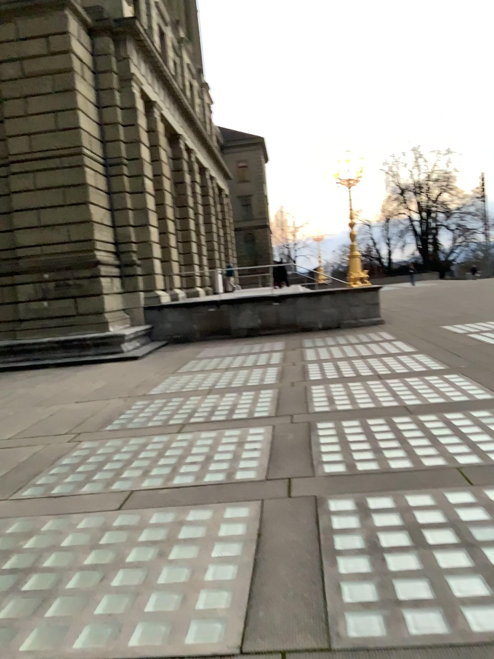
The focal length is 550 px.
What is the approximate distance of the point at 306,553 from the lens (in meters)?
3.22

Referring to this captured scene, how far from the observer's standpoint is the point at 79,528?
12.9 feet

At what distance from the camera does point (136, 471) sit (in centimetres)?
489

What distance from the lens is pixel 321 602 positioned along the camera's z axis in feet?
8.96

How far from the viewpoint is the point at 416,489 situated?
4016 mm

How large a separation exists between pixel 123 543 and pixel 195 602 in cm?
93

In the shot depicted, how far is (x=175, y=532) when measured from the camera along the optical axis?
3.70 m

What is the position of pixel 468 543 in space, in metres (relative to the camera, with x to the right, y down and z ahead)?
(1.27, 1.26, 3.14)

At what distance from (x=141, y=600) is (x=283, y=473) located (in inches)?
76.4

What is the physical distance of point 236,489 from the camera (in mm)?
4359

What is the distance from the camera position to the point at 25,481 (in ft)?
16.0

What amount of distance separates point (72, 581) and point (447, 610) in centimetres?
204

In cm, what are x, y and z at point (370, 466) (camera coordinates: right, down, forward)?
(106, 122, 468)

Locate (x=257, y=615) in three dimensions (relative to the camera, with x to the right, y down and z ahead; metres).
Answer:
(0.06, 1.42, 2.67)

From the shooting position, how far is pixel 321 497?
13.3 feet
